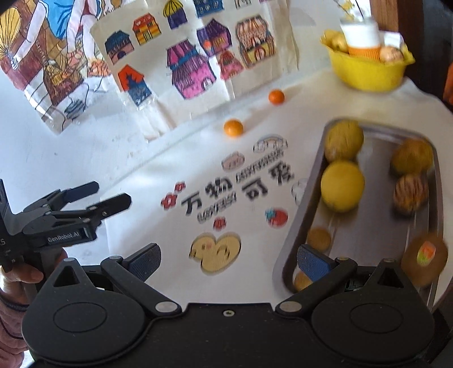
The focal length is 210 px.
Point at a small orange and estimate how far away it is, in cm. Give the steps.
Position in the image: (233, 128)
Edge pixels: (223, 128), (243, 128)
Apparent size = 243 − 223 = 20 px
Physical size ≈ 3.6 cm
Depth = focal length × physical size / apparent size = 210 × 3.6 / 20 = 37.8 cm
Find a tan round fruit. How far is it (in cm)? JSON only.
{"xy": [343, 142], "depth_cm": 25.3}
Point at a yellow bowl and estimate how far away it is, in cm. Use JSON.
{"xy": [364, 74], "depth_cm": 29.8}
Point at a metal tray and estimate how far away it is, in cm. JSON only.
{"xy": [368, 234], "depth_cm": 22.2}
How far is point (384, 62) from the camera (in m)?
0.252
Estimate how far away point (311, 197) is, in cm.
26.4
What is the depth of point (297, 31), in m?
0.344
